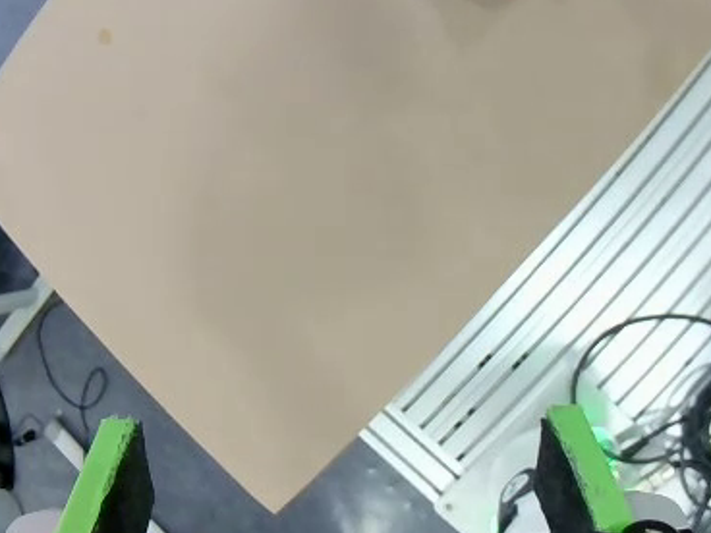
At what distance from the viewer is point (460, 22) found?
2.099 feet

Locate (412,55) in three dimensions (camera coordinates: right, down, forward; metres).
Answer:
(0.055, -0.203, 0.652)

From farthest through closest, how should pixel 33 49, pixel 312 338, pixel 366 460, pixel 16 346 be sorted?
pixel 16 346, pixel 366 460, pixel 33 49, pixel 312 338

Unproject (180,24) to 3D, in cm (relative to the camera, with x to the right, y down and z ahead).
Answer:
(-18.6, -25.7, 70.0)

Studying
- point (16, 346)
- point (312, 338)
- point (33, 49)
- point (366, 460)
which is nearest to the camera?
point (312, 338)

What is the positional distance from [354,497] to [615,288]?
1085 mm

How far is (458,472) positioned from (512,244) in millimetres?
320

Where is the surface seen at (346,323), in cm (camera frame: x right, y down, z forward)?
(-0.9, 5.6, 68.9)

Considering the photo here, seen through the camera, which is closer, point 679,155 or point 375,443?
point 679,155

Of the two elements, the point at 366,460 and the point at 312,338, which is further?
the point at 366,460

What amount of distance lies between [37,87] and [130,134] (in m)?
0.146

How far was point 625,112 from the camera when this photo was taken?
61.4 cm

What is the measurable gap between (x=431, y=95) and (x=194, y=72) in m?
0.250

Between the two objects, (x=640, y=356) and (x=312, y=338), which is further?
(x=640, y=356)

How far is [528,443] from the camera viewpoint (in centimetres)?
77.3

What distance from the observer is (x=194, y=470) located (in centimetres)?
174.0

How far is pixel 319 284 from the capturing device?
0.692 m

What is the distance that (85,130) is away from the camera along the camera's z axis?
2.410ft

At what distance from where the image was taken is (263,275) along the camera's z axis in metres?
0.704

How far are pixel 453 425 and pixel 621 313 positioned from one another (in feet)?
0.776

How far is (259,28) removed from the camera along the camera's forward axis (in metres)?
0.682

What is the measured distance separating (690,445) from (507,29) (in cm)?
50.2

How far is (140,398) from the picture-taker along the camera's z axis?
1.751m
